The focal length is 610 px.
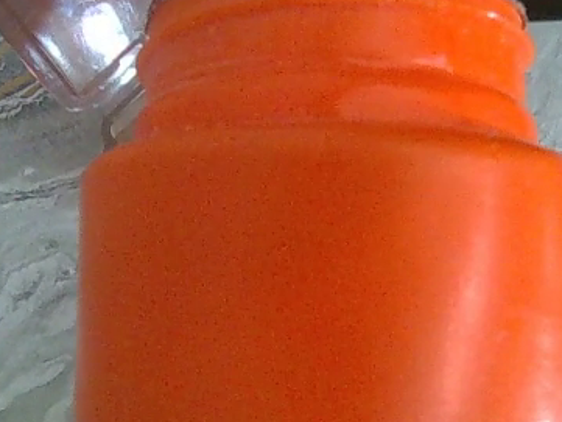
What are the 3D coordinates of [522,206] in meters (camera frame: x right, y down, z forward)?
(0.022, 0.000, 0.054)

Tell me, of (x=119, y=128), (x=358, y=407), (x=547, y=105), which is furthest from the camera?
(x=547, y=105)

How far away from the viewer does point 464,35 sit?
0.192 feet

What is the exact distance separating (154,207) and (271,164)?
0.012m

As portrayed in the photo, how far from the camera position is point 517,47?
6.4 cm

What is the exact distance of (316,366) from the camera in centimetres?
5.0

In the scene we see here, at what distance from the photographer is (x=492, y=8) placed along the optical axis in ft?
0.198

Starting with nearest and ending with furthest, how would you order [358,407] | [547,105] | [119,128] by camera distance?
[358,407] < [119,128] < [547,105]

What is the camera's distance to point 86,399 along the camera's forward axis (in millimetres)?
60

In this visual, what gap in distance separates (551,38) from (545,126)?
0.085ft

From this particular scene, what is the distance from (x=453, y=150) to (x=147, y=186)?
27mm

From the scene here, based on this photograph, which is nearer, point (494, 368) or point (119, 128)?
point (494, 368)

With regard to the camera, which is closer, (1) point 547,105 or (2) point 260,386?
(2) point 260,386

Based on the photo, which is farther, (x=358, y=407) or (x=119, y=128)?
(x=119, y=128)

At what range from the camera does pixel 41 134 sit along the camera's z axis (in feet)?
0.404

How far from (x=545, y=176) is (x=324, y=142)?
0.071 ft

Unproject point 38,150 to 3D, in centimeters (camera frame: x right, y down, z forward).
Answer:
(-4.7, -1.2, 12.2)

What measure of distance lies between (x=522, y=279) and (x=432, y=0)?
0.027m

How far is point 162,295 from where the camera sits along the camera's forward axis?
54mm

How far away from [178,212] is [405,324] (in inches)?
0.85

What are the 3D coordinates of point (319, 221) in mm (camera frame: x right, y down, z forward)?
(3, 1, 50)

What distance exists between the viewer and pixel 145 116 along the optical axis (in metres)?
0.065

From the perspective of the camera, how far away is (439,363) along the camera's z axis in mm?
50
